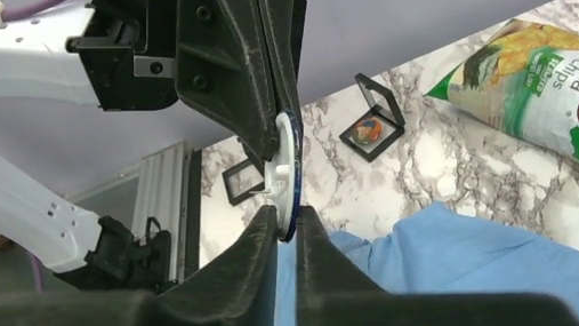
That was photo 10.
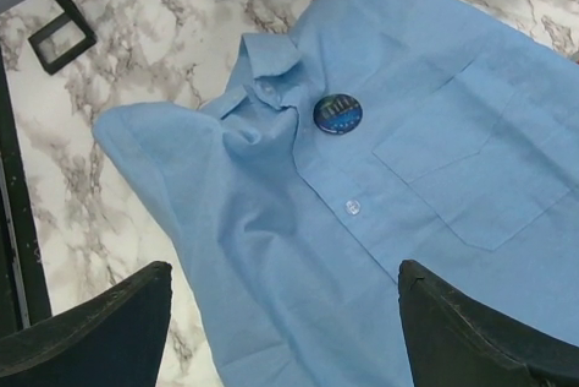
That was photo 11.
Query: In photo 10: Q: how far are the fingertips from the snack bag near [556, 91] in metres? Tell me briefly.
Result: 0.429 m away.
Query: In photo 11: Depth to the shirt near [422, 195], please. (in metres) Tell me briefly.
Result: 0.379 m, roughly.
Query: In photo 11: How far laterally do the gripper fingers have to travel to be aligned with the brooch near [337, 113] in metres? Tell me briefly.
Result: Just about 0.040 m to the right.
